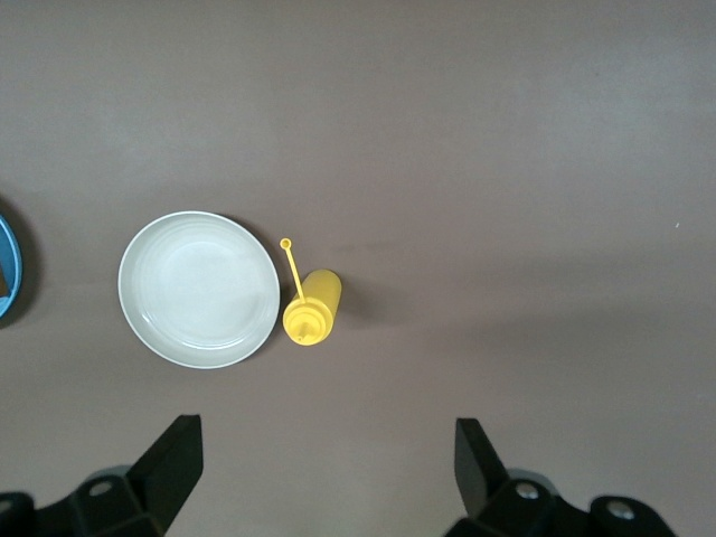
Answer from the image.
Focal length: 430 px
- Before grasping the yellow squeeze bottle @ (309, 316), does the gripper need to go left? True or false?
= True
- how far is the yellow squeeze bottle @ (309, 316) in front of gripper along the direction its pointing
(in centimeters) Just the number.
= 23.6
